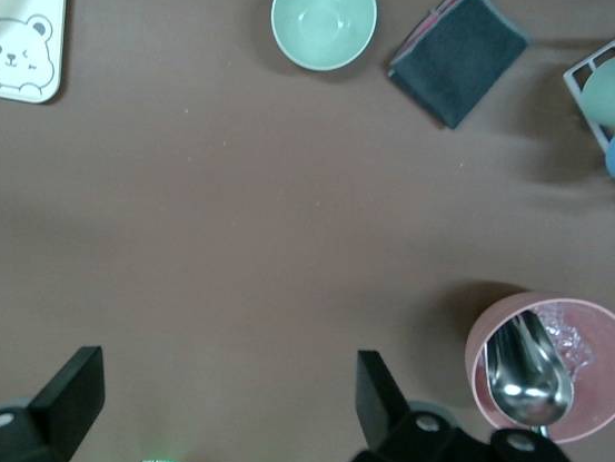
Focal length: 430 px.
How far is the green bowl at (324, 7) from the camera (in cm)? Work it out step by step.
Real span ~ 12.2 cm
Edge pixels: (271, 14), (376, 14)
Span in the image = 376 - 271 = 105 px
Depth = focal length * real span / span in the image = 430 * 12.2 / 105 = 50.0 cm
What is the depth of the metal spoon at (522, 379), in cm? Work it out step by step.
Real span ~ 10.2 cm
Edge pixels: (492, 398), (560, 358)
Span in the image = sqrt((560 - 492)**2 + (398 - 358)**2) = 79 px
Depth = focal length * real span / span in the image = 430 * 10.2 / 79 = 55.5 cm
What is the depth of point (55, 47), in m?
0.56
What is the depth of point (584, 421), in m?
0.56
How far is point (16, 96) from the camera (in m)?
0.57
